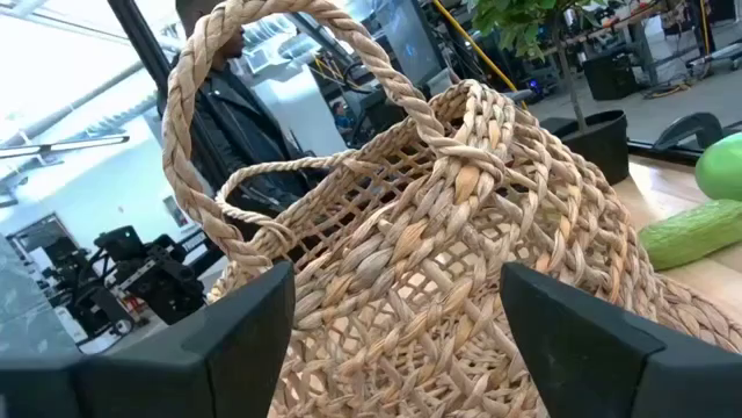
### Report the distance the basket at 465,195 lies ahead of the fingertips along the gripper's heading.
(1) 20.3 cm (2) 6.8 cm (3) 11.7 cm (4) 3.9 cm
2

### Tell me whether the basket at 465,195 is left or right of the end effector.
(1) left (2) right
2

